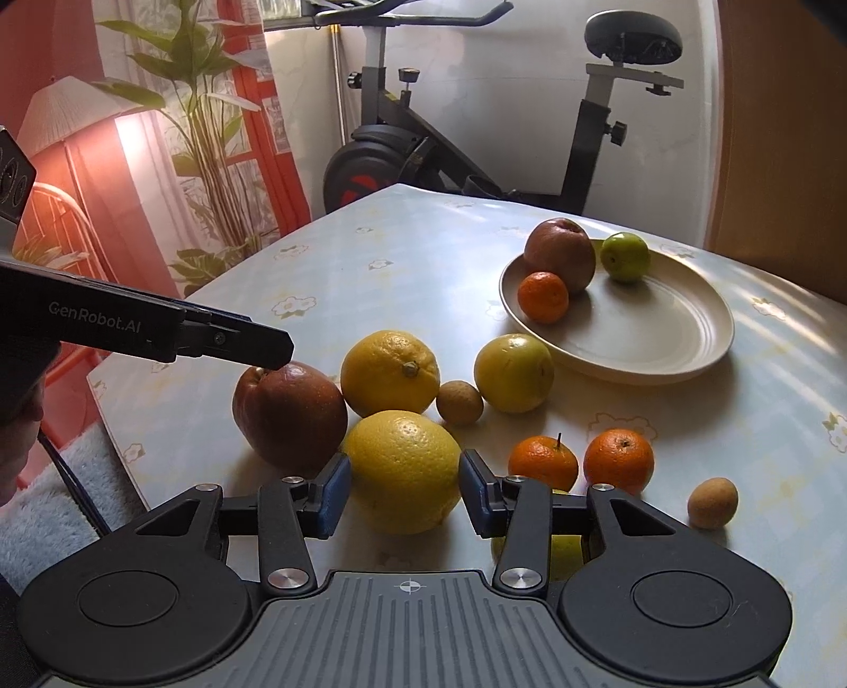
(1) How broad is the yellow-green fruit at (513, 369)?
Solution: 4.7 centimetres
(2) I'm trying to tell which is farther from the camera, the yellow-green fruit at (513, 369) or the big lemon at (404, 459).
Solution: the yellow-green fruit
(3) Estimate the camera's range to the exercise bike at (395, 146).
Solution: 92.5 centimetres
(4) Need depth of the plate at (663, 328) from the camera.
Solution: 26.5 centimetres
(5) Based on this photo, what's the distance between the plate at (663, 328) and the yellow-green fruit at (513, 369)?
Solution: 15.7 centimetres
